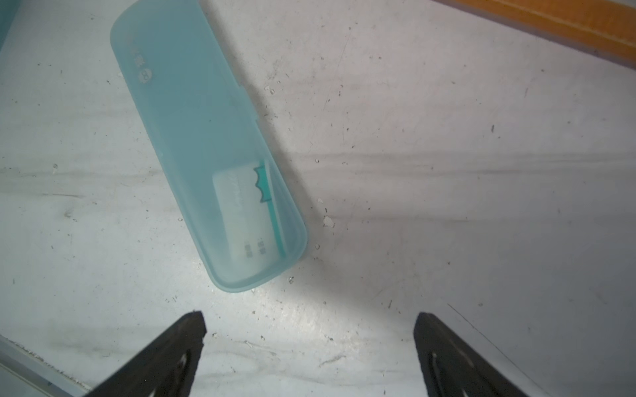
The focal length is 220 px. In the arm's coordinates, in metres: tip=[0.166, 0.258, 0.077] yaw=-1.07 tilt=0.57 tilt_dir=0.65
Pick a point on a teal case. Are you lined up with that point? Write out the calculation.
Teal case: at (241, 215)
Going straight down, the gripper lands at: (320, 284)
Gap right in the picture ≈ -0.057 m
Gap up in the picture ≈ 0.045 m
Picture right, in the arm's axes = (cos(yaw), sin(yaw)) = (cos(-1.07), sin(-1.07)) = (0.480, -0.877)
Picture up, in the arm's axes = (-sin(yaw), cos(yaw)) = (0.877, 0.480)
Move = gap right · picture right + gap up · picture up = -0.057 · (0.480, -0.877) + 0.045 · (0.877, 0.480) = (0.012, 0.072) m
New position = tip + move = (0.166, 0.258) + (0.012, 0.072) = (0.178, 0.330) m
Distance to move = √(0.012² + 0.072²) = 0.073 m
Lined up (within 0.02 m)? 0.073 ≥ 0.02, so no
